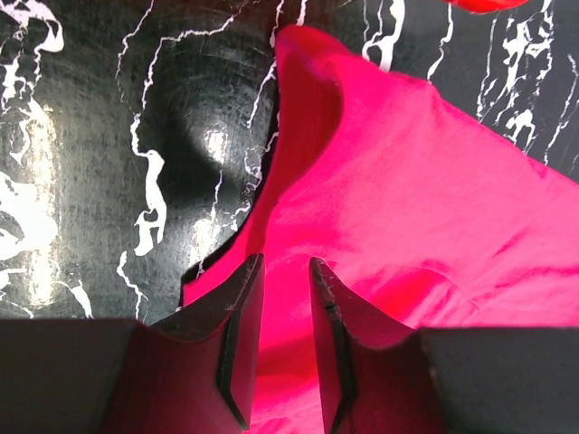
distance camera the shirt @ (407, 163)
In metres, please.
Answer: Approximately 0.201 m
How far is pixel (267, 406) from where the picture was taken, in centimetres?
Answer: Approximately 21.9 cm
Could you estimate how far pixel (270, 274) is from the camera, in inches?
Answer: Approximately 7.7 in
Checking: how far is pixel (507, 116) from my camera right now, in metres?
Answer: Approximately 0.239 m
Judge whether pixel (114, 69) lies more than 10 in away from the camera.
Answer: No
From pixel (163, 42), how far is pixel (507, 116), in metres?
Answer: Approximately 0.222 m
